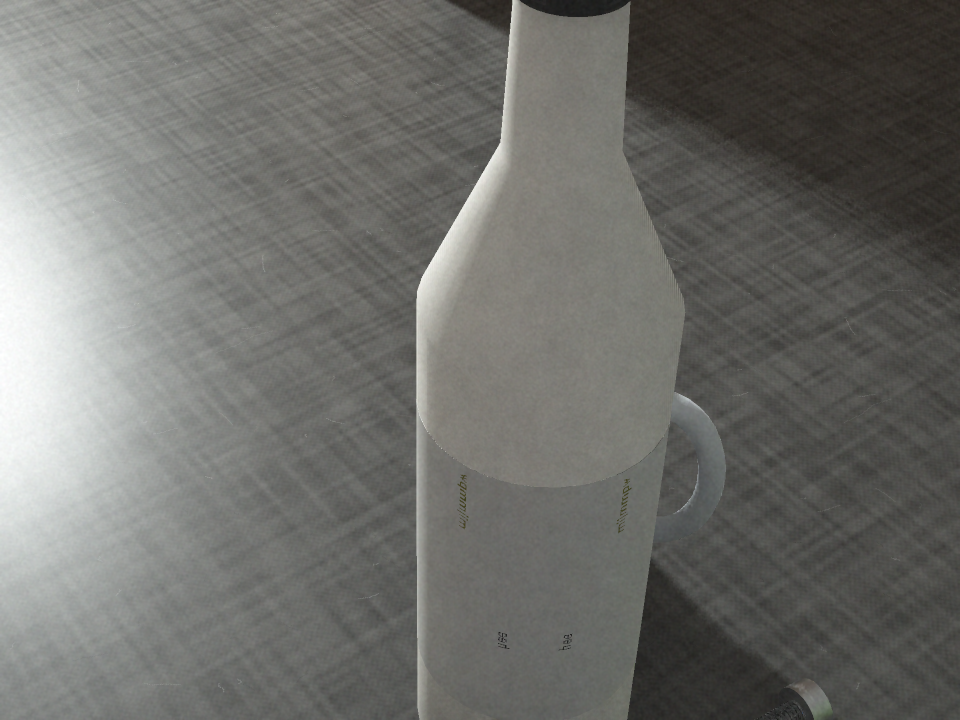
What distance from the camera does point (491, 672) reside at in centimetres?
49.7

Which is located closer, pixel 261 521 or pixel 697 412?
pixel 697 412

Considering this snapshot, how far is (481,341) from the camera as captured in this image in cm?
41.7

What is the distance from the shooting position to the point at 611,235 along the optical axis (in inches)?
15.99

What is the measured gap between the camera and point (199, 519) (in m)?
0.63

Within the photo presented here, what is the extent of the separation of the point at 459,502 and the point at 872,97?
521mm

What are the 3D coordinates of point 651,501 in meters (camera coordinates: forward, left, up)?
(0.470, -0.051, -0.042)

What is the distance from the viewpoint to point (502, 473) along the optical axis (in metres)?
0.44

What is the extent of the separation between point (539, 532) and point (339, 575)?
0.18m

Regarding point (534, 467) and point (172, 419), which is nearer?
point (534, 467)

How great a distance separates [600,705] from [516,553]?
8.8 centimetres

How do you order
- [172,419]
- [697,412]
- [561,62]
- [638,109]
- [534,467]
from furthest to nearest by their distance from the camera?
[638,109]
[172,419]
[697,412]
[534,467]
[561,62]

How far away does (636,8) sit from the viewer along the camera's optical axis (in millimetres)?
955

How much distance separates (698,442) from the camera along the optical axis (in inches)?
21.79

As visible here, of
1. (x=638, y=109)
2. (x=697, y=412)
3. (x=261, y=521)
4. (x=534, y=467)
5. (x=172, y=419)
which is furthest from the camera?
(x=638, y=109)

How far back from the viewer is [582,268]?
40.5 cm

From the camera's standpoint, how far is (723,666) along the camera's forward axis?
580mm

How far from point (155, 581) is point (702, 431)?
0.22 m

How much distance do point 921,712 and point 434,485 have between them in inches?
8.70

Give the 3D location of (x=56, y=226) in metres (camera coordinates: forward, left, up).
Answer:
(0.774, 0.209, 0.066)

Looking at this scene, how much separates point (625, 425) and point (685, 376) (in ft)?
0.90

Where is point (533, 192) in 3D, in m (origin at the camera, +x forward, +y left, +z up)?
(0.400, -0.014, 0.043)

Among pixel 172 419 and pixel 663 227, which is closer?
pixel 172 419
